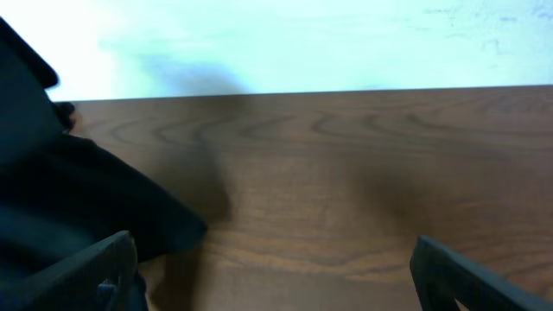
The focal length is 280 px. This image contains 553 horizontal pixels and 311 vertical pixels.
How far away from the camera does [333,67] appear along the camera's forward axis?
518 millimetres

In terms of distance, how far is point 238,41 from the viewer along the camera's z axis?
0.500 m

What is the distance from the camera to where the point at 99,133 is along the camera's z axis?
0.628m

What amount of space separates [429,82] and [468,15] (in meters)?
0.128

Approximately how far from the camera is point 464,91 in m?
0.504

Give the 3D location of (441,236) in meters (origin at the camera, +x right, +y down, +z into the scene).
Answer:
(0.227, 0.111, 0.375)

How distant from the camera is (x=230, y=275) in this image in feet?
1.310

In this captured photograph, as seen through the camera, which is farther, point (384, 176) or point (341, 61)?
point (341, 61)

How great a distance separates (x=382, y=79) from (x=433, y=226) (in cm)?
27.8

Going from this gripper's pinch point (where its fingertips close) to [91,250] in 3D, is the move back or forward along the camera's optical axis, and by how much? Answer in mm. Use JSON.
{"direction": "back", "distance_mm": 17}

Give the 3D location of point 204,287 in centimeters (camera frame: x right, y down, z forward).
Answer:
(-9.9, 18.8, 39.6)

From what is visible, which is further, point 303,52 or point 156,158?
point 156,158

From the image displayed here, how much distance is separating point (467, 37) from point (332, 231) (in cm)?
36.8

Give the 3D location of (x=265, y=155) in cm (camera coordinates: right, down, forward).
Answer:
(-1.5, 0.1, 50.8)

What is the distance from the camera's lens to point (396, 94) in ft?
1.736

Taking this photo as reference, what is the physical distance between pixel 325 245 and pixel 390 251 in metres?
0.087

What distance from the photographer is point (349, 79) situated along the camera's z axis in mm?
535

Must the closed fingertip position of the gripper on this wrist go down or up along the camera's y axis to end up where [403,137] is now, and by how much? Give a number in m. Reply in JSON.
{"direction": "up", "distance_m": 0.063}

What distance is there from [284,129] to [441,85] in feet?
0.985

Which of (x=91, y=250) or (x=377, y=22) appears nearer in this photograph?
(x=91, y=250)

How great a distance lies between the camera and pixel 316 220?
421 mm

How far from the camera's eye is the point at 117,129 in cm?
62.5

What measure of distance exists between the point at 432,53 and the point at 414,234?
300 mm

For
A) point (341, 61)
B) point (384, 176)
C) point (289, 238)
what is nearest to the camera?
point (289, 238)

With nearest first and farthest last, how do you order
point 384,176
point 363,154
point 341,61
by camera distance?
point 384,176 < point 363,154 < point 341,61

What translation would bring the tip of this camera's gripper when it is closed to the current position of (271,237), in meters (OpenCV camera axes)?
(-0.003, 0.089, 0.325)

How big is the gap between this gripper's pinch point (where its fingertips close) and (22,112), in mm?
212
